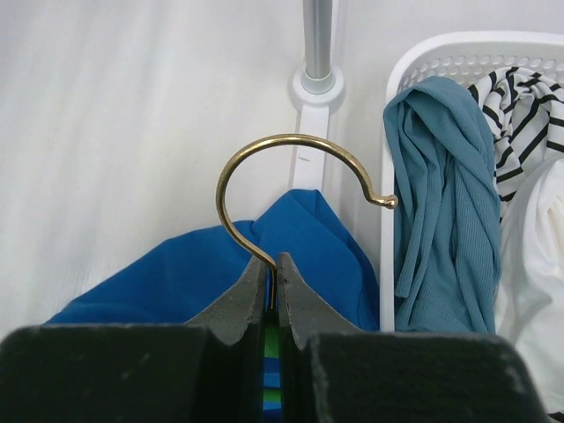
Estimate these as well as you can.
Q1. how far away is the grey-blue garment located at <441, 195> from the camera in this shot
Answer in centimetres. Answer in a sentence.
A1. Its depth is about 27.5 centimetres.

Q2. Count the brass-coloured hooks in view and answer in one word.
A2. One

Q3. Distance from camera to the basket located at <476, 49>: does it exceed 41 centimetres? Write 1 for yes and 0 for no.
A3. 0

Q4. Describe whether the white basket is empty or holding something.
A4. The white basket is holding several pieces of cloth.

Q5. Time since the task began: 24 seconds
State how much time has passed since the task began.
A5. 24 seconds have passed since the task began.

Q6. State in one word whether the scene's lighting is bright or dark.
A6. Bright

